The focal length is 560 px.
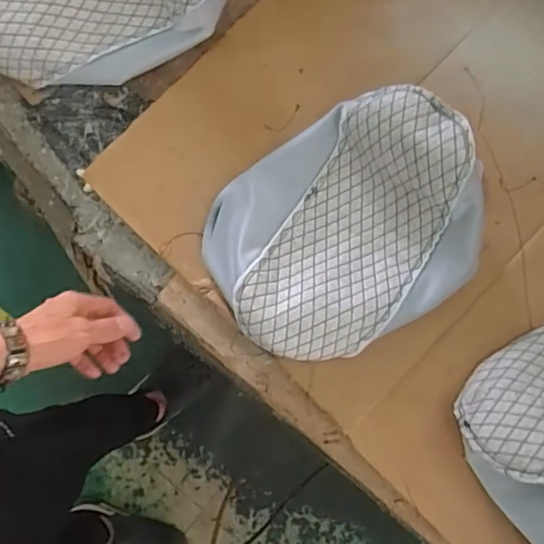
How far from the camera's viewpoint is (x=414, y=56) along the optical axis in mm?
645

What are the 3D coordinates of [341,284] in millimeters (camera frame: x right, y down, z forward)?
(71, 12, 572)

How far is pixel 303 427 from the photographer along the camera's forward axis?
597 millimetres

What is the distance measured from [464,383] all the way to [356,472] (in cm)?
14.7

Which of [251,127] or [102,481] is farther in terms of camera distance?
[102,481]

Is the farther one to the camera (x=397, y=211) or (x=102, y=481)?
(x=102, y=481)

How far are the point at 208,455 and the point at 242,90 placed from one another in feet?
2.989

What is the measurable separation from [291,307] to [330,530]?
911mm

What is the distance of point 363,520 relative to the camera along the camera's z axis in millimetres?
1268

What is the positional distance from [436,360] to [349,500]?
813mm

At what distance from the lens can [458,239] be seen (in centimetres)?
57.1

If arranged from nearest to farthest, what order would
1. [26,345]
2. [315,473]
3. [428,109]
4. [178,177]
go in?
[26,345] → [428,109] → [178,177] → [315,473]

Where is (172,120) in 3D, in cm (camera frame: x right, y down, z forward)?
(-11.5, -17.4, 64.0)

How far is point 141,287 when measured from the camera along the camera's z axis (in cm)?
63.9

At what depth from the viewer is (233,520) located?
1.264 metres

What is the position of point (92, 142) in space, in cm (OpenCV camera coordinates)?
(-21.1, -15.2, 65.4)

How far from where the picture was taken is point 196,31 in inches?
24.57

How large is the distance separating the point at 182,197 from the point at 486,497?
1.474ft

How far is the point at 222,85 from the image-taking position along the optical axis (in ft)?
2.110

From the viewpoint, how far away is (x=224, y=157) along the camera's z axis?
0.628 metres

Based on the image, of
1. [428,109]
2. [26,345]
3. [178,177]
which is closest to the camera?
[26,345]

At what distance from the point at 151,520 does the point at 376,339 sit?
912mm

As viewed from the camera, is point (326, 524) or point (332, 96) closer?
point (332, 96)
